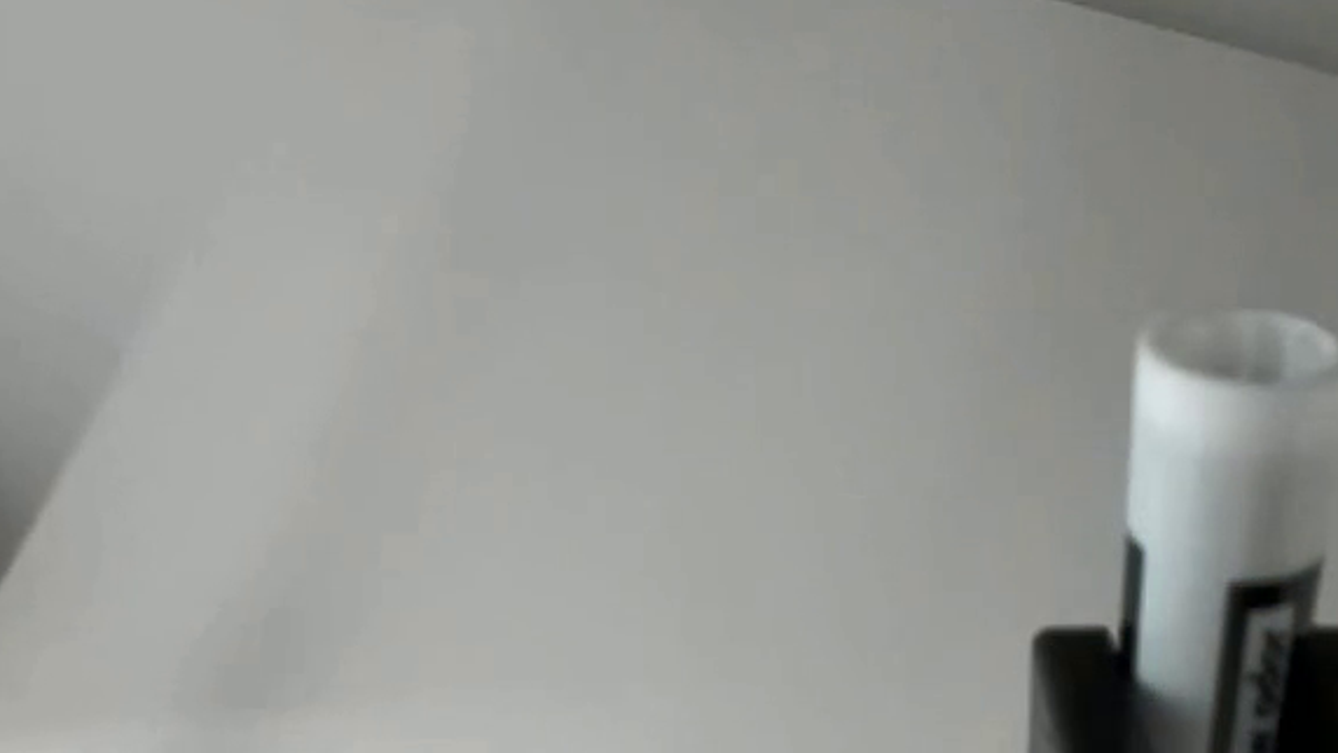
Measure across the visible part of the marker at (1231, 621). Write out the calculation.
Actual span ~ 1.6 cm
Edges: (1124, 612), (1301, 627)
Span in pixels = sqrt((1301 - 1124)**2 + (627 - 612)**2) = 178 px
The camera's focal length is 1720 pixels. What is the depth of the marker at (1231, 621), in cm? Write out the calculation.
Distance from the camera = focal length * actual span / span in pixels = 1720 * 1.6 / 178 = 15.5 cm
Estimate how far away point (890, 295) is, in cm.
34.1
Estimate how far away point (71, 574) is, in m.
0.30
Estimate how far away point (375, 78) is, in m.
0.38
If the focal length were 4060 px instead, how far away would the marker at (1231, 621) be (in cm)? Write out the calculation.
Distance from the camera = focal length * actual span / span in pixels = 4060 * 1.6 / 178 = 36.5 cm
